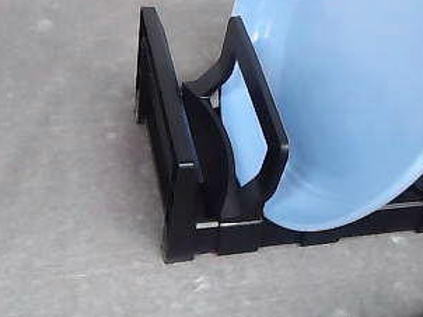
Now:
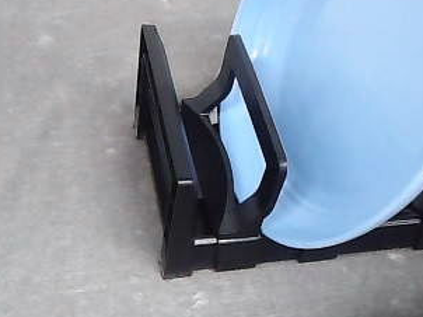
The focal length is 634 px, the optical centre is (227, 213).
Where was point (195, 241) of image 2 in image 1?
[196, 225]
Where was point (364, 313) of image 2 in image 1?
[367, 296]
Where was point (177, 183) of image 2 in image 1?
[178, 167]
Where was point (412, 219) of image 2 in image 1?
[414, 201]
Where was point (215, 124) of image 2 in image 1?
[216, 107]
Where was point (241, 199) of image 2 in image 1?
[243, 183]
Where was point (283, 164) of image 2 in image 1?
[285, 147]
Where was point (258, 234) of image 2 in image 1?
[260, 218]
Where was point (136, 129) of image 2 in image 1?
[137, 113]
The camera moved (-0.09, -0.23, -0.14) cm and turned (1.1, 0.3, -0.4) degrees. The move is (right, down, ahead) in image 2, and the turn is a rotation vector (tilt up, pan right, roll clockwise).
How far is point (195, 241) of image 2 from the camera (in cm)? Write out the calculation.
Same point in image 1: (196, 225)
Lens distortion: small
Corrected for the turn = (196, 225) rotated by (-1.1, -0.3, 0.4) degrees = (193, 237)
Disparity in y = 237 - 241 = -4 px, too small to triangulate
Depth ≈ 34.4 cm
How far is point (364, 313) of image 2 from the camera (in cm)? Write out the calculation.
Same point in image 1: (367, 296)
Lens distortion: small
Corrected for the turn = (367, 296) rotated by (-1.1, -0.3, 0.4) degrees = (363, 309)
Disparity in y = 309 - 313 = -4 px, too small to triangulate
Depth ≈ 35.8 cm
